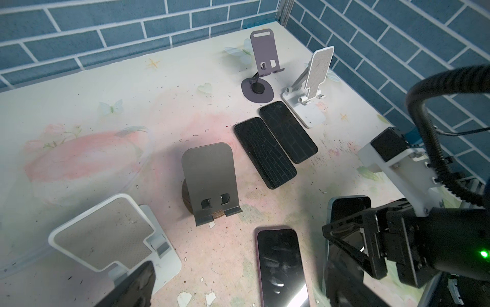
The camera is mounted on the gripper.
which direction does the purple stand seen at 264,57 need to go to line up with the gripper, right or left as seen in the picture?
left
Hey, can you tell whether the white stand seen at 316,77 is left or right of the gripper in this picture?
right
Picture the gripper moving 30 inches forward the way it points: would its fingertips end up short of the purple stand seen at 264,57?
no
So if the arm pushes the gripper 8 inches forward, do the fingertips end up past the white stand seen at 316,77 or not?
no
